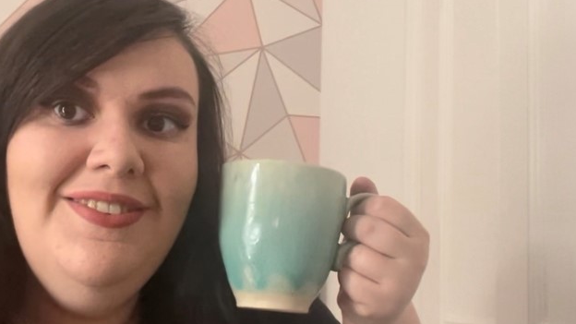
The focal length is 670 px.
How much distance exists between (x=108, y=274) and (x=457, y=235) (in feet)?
1.85

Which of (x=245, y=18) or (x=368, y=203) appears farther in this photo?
(x=245, y=18)

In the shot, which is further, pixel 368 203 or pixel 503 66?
pixel 503 66

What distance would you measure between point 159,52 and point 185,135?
0.08 metres

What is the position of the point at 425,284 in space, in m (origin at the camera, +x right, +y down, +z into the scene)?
(0.21, 0.19, 1.06)

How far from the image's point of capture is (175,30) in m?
0.67

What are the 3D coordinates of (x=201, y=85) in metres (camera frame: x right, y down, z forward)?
(-0.10, -0.09, 0.76)

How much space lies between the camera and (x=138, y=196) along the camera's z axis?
1.89ft

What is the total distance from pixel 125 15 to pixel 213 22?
0.88 m

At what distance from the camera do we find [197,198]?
72 cm

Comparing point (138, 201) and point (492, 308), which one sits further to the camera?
point (492, 308)

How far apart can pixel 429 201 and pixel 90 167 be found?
25.3 inches

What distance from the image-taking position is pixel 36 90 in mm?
588

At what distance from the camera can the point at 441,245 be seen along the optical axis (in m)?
1.01

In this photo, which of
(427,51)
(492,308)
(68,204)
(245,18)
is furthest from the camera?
(245,18)

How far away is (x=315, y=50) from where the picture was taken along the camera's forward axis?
1567 mm

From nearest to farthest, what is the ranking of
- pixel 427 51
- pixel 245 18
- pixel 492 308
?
pixel 492 308 → pixel 427 51 → pixel 245 18

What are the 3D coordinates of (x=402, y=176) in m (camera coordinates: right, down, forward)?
(0.19, 0.03, 1.16)

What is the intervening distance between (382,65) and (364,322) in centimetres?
73

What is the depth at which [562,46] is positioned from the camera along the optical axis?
76cm

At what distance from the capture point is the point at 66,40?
603mm

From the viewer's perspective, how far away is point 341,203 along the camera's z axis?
0.57m

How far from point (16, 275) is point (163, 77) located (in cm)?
24
